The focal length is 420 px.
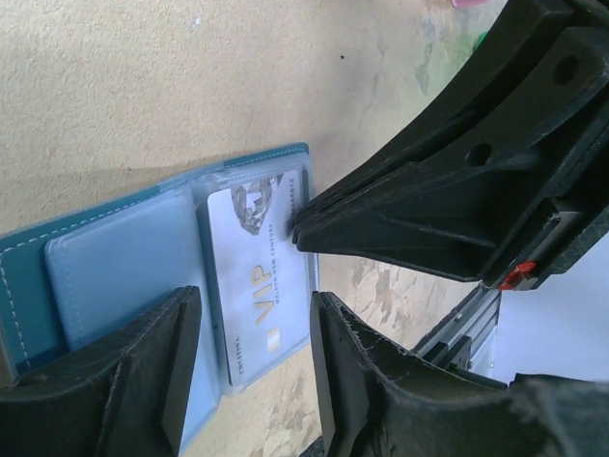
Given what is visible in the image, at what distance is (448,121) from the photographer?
6.14 inches

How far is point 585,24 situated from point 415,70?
20.6cm

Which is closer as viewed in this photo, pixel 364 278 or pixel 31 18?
pixel 31 18

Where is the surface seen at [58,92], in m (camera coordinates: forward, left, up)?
(0.118, 0.073, 0.040)

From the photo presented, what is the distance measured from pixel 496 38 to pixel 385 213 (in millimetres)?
72

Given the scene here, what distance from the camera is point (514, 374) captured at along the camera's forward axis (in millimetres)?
726

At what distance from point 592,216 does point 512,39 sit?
6.6 centimetres

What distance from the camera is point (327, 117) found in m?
0.236

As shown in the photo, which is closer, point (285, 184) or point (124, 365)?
point (124, 365)

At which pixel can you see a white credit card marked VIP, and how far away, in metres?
[259, 286], 0.180 metres

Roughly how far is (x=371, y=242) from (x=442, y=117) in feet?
0.192

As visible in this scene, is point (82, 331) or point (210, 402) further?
point (210, 402)

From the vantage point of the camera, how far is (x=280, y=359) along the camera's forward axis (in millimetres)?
200

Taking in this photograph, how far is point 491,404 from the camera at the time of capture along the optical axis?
0.123 feet

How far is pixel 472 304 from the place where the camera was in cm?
59.2

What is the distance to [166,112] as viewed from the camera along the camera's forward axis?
149 millimetres

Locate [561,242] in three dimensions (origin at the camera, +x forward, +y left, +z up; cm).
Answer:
(16.1, -9.5, -0.5)

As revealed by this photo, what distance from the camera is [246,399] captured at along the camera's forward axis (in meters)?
0.211
